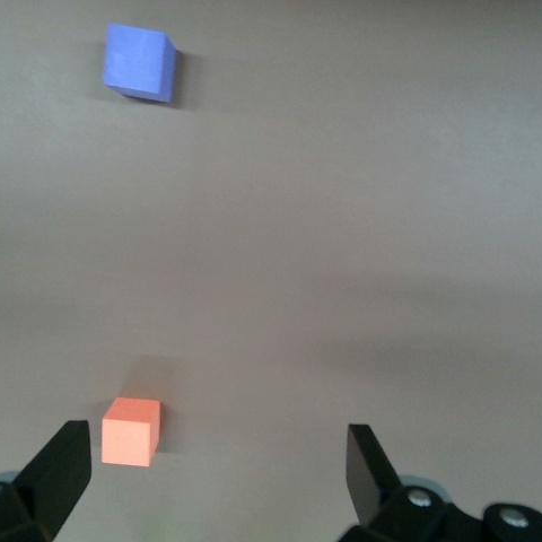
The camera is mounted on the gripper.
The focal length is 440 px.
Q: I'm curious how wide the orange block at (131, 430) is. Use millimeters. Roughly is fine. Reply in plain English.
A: Best guess: 78 millimeters.
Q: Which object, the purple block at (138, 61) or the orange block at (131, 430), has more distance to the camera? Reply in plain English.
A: The orange block, I'd say.
